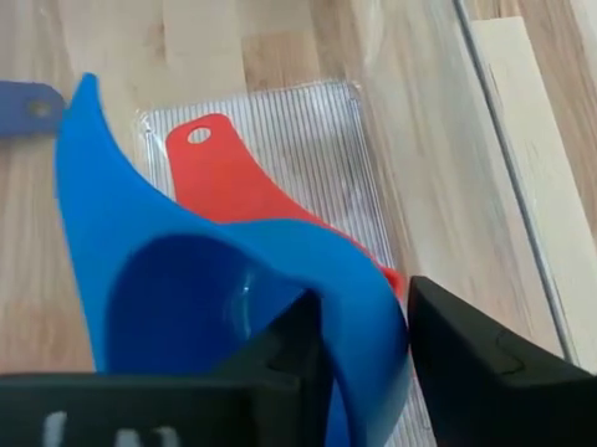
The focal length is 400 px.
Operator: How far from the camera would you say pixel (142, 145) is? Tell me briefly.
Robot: That's 9.2in.
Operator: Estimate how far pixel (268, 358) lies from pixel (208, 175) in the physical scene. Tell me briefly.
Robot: Just about 6.7in.
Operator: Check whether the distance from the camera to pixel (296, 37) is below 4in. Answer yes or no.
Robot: no
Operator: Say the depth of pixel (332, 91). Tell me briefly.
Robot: 9.3in.
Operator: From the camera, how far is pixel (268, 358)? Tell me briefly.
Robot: Depth: 2.5in.
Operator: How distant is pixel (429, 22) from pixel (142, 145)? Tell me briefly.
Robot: About 7.4in.
